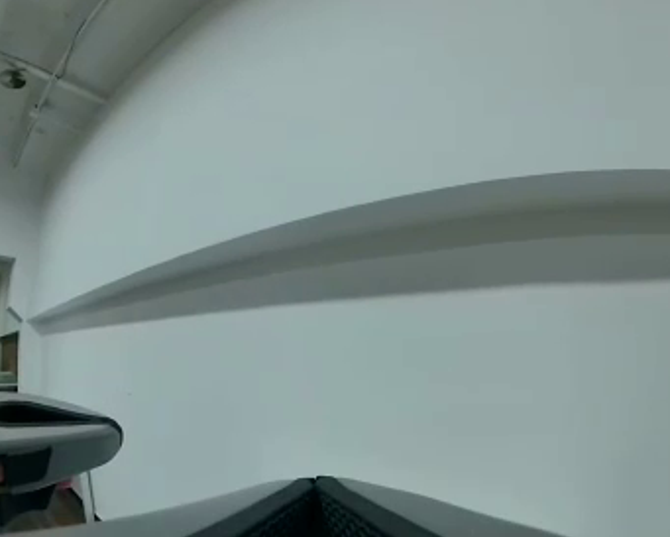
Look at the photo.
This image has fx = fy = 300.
- How far back from the lens is the point at (313, 417)?
A) 699 mm
B) 395 mm
C) 1237 mm
- A)
- What's the camera depth reading for the point at (464, 103)?
A) 268 mm
B) 559 mm
- B)
- Which lies at a shorter distance from the camera: the point at (502, 502) or the point at (335, 260)?
A) the point at (502, 502)
B) the point at (335, 260)
- A)
- What is the distance between the camera and the point at (507, 117)?
A) 512 mm
B) 297 mm
- A)
- Could you tell me how far apart the point at (391, 111) and the point at (507, 117) really are?
A) 144 mm
B) 235 mm
C) 89 mm
D) 54 mm
- B)
- Find the depth of the point at (391, 111).
A) 312 mm
B) 629 mm
C) 155 mm
D) 1267 mm
- B)
